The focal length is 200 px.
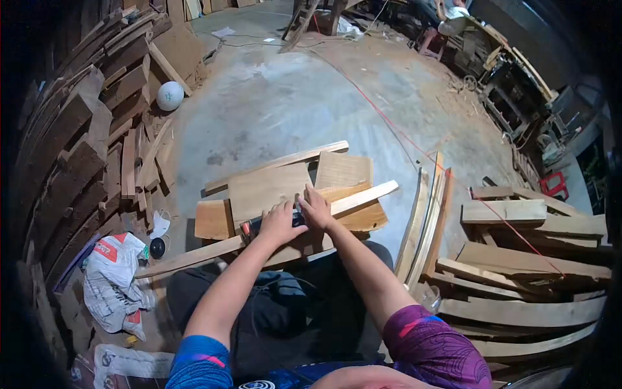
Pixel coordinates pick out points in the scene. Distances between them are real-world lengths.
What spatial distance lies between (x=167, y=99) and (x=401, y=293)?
1.33m

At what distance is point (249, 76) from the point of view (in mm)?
1102

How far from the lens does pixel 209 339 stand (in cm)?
22.7

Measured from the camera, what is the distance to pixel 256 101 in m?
1.02

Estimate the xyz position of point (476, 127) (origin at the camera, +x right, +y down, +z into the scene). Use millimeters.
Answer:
(1469, -648, 1311)

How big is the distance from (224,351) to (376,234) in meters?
0.70

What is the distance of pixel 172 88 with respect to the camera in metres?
0.78

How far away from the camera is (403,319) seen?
255mm

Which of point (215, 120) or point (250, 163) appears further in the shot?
point (215, 120)

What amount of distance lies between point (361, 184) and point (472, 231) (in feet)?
2.38

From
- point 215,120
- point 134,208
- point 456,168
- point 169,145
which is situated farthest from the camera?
point 456,168

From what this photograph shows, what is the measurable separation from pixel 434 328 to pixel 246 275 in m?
0.35

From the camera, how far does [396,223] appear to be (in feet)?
2.70

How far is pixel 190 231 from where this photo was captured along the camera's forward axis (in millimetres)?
681

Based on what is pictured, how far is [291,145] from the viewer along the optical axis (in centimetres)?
90.1

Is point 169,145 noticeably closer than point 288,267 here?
No

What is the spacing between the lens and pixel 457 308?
60.2 centimetres

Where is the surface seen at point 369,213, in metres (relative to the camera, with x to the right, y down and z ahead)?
(0.193, 0.057, 0.712)

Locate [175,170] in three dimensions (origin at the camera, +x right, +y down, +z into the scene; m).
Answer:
(-0.651, -0.125, 0.750)

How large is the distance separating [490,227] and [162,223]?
4.958 feet

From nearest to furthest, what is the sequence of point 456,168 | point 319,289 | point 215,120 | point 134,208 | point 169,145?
1. point 319,289
2. point 134,208
3. point 169,145
4. point 215,120
5. point 456,168

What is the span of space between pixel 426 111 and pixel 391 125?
43.1cm
